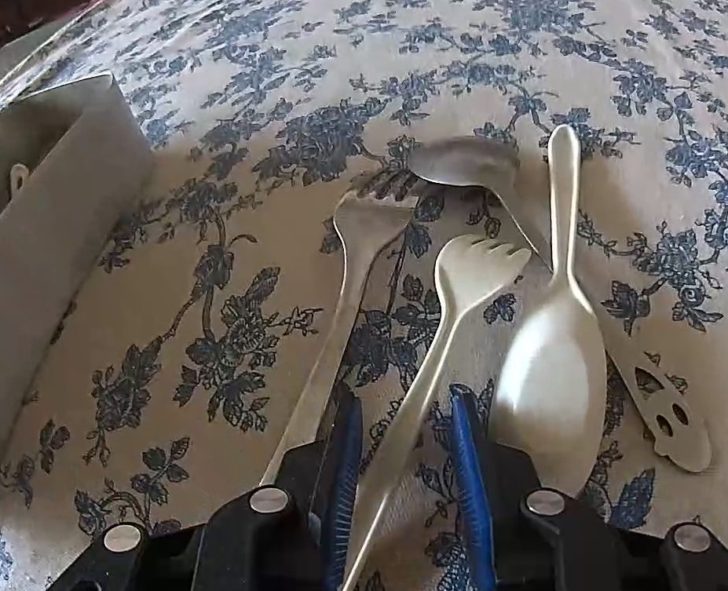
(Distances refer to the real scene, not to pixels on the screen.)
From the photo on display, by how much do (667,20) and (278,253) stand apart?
33.0 centimetres

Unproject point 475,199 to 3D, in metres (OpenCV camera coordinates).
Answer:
(0.042, -0.037, 0.178)

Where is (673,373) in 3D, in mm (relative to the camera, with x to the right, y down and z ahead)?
(92, 24, 123)

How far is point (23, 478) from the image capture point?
13.9 cm

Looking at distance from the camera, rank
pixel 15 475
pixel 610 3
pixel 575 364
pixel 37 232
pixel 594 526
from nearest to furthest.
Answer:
pixel 594 526, pixel 575 364, pixel 15 475, pixel 37 232, pixel 610 3

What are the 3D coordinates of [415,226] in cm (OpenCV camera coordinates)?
(1.9, -2.5, 17.5)

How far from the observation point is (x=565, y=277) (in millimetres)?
134

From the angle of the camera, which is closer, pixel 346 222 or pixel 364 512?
pixel 364 512

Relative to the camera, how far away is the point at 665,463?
108 millimetres

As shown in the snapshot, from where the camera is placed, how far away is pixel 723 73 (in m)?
0.214

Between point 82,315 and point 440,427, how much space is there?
0.499ft

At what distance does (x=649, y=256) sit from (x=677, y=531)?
114 mm

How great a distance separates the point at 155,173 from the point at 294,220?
0.322 feet

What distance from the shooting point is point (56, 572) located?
116mm

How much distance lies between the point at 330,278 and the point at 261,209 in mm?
52

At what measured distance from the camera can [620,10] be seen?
27.8 centimetres

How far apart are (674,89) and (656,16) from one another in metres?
0.124

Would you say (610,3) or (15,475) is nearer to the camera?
(15,475)

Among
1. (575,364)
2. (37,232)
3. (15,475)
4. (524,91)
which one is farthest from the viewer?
(524,91)

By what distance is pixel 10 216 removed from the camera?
0.147 m

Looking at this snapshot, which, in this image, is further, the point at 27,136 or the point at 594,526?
the point at 27,136

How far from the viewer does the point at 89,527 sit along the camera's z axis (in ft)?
0.411

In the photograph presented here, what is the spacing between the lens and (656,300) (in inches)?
5.44
